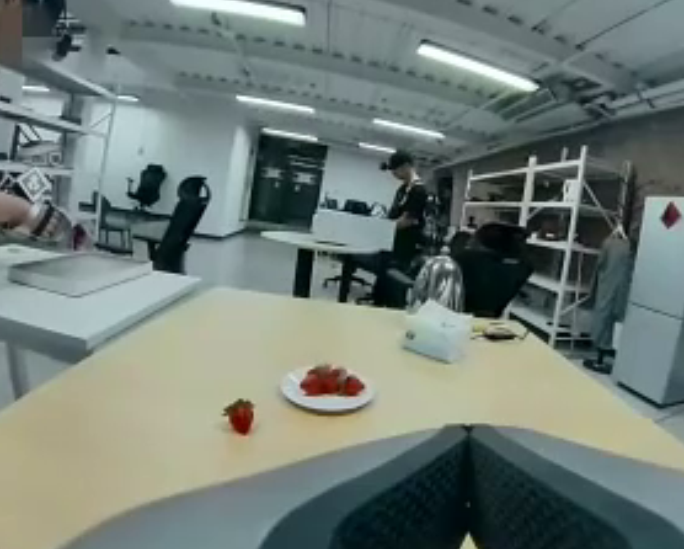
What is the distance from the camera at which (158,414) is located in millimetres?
500

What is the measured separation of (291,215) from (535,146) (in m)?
3.531

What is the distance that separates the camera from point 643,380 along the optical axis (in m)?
1.995

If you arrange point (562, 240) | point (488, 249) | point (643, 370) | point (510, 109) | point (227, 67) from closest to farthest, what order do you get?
point (488, 249)
point (643, 370)
point (562, 240)
point (510, 109)
point (227, 67)

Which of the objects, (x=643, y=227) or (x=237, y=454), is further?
(x=643, y=227)

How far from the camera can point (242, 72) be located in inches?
192.73

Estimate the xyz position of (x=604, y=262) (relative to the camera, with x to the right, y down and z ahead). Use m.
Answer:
(2.122, -0.084, 2.533)

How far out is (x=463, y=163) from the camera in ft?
16.916

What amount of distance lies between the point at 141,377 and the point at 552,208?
3774 mm

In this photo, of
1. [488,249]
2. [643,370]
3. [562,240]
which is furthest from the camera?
[562,240]

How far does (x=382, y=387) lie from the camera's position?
0.644 metres

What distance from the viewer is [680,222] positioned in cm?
177.4

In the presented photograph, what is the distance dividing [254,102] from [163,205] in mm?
1975

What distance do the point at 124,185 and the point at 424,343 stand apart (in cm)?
590.5

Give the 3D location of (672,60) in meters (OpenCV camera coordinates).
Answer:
(2.753, -1.927, 2.075)

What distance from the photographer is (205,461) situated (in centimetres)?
42.1

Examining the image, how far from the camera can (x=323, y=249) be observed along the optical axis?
269.8 cm

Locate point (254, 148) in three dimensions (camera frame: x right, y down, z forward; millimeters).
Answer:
(-1356, -1841, 5569)

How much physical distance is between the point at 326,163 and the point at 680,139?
431.8 centimetres

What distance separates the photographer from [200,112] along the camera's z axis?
207.65 inches

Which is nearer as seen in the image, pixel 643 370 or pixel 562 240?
pixel 643 370

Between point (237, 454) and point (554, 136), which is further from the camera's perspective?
point (554, 136)

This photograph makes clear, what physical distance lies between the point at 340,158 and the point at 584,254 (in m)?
3.453
